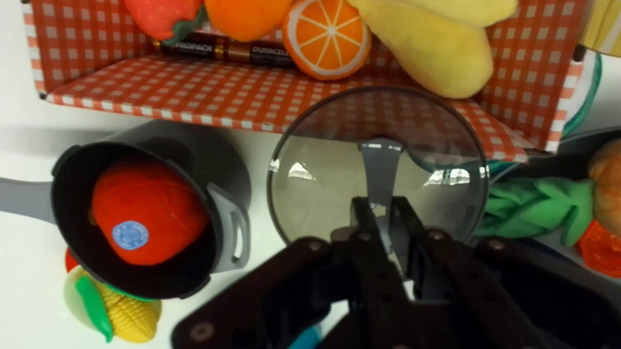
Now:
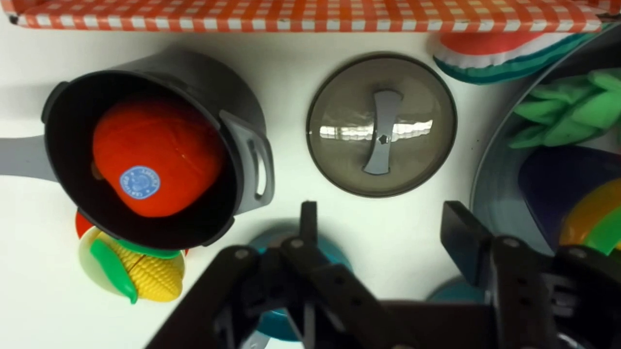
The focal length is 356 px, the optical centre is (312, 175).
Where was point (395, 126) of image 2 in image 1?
hidden
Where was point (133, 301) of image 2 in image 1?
[108, 340]
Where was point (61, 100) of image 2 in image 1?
[71, 159]
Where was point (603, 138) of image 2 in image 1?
[550, 236]
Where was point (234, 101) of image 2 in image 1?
[224, 168]
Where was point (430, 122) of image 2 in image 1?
hidden
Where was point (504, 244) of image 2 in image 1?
on the gripper
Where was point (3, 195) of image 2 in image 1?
[3, 221]
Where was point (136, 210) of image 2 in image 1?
[124, 258]
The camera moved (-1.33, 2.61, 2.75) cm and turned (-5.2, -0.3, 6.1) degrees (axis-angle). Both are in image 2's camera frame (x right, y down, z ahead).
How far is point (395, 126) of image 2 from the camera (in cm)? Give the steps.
Same point in image 1: hidden, so can't triangulate
Estimated depth ≈ 26.9 cm
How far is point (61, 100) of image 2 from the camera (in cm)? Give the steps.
Same point in image 1: (71, 159)
Lens distortion: small
Without the rotation = (71, 159) rotated by (5.2, 0.3, -6.1) degrees = (70, 152)
Disparity in y = 152 - 100 = 52 px
Pixels from centre = 152 - 175 = -23 px
Depth = (focal length · move down - pixels from centre · move ahead) / disparity = (356 · 2.61 - (-23) · 2.75) / 52 = (929.16 - (-63.25)) / 52 = 992.41 / 52 = 19.1 cm
